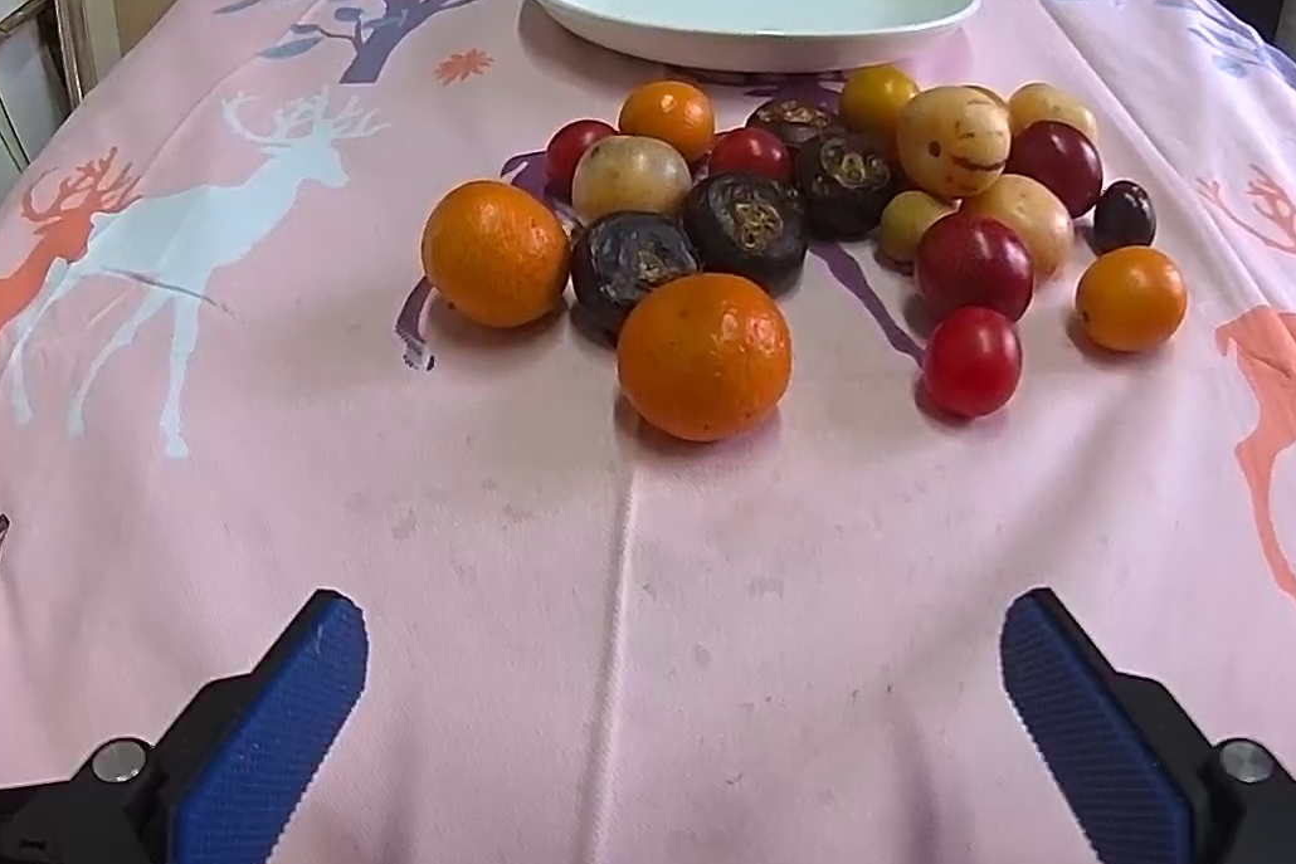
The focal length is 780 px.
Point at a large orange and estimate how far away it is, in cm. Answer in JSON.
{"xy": [703, 355], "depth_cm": 19.2}
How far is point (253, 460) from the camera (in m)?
0.204
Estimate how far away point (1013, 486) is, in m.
0.199
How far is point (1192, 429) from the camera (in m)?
0.208
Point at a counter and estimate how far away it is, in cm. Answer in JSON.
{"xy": [569, 562], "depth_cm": 18.8}
